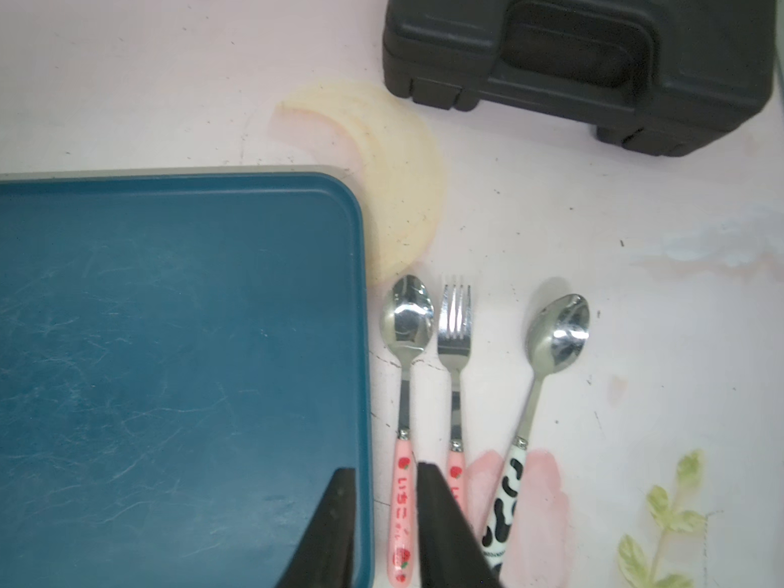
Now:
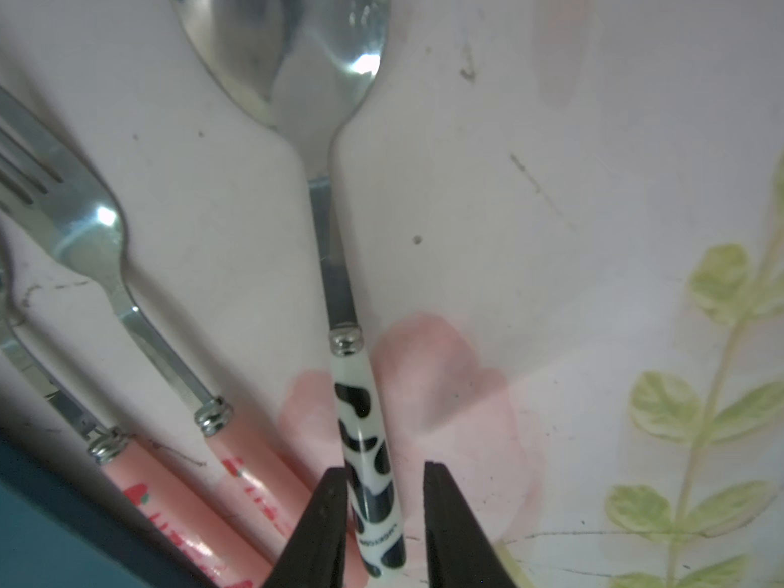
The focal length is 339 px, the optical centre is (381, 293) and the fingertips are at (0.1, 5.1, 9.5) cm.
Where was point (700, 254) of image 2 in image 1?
[651, 486]
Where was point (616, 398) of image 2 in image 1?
[612, 543]
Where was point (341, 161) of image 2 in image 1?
[543, 384]
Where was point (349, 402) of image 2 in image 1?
[515, 468]
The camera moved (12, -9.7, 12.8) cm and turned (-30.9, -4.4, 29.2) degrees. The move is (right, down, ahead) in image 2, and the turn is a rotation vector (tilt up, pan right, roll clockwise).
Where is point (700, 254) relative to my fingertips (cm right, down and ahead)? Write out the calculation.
Match in image 1: (651, 486)
Lens distortion: small, but non-square pixels can throw off triangulation
Depth: about 8.6 cm
Right of the camera = (x - centre x) * depth / focal length = (700 - 381) * 8.6 / 339 = 8.1 cm
Down from the camera = (y - centre y) * depth / focal length = (254 - 293) * 8.6 / 339 = -1.0 cm
From the fingertips = (right, down, depth) - fingertips = (8.1, -1.0, 8.6) - (0.1, 5.1, 9.5) = (8.0, -6.1, -0.9) cm
If I closed now, would that point be between the fingertips? no
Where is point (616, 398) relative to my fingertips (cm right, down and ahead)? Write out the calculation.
Match in image 1: (612, 543)
Lens distortion: small, but non-square pixels can throw off triangulation
Depth: about 10.2 cm
Right of the camera: about 7.1 cm
Down from the camera: about 3.0 cm
From the fingertips = (right, down, depth) - fingertips = (7.1, 3.0, 10.2) - (0.1, 5.1, 9.5) = (7.0, -2.1, 0.7) cm
If I closed now, would that point be between the fingertips? no
